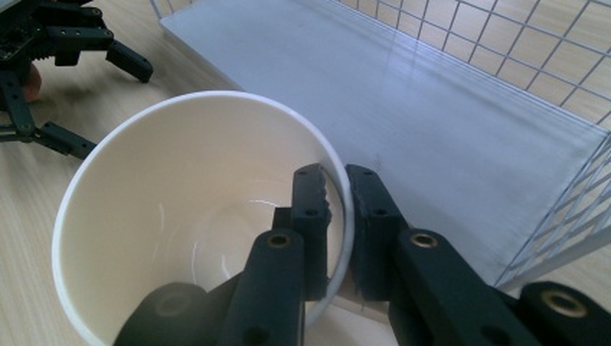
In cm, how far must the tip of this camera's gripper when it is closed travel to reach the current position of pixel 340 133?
12.9

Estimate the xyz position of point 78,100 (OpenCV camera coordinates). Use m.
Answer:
(-0.220, -0.071, 0.303)

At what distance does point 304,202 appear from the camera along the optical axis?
0.084 m

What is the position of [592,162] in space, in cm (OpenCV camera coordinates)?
(18.9, -0.7, 20.4)

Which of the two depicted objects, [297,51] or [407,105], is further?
[297,51]

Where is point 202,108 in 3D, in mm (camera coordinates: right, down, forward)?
(-46, -29, 141)

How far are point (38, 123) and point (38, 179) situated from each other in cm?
6.9

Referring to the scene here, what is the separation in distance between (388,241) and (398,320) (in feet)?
0.060

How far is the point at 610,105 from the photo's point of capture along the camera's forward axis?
0.242 meters

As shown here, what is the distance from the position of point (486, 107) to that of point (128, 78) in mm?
329

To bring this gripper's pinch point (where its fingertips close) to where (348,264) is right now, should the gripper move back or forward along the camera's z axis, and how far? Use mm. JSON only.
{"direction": "back", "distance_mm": 26}

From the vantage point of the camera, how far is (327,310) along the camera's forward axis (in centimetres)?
18.1

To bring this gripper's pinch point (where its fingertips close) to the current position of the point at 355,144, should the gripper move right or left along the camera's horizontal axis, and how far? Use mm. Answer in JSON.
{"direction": "right", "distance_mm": 28}

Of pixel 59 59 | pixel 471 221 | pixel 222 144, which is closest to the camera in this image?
pixel 222 144

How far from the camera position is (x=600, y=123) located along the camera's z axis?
22.1 centimetres

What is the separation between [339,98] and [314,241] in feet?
0.639

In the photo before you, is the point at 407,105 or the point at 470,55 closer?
the point at 407,105

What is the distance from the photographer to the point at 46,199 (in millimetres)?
240

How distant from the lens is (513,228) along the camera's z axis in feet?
0.604

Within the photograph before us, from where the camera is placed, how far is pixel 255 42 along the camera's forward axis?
307mm

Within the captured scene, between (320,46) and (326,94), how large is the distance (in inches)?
2.53

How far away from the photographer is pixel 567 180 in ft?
0.652

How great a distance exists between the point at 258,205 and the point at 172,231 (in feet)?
0.168

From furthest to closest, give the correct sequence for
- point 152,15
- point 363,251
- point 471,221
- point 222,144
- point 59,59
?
point 152,15 → point 59,59 → point 471,221 → point 222,144 → point 363,251

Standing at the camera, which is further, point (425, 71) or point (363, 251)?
point (425, 71)

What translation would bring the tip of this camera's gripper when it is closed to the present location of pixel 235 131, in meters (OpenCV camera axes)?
(-0.044, -0.027, 0.048)

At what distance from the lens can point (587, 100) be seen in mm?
246
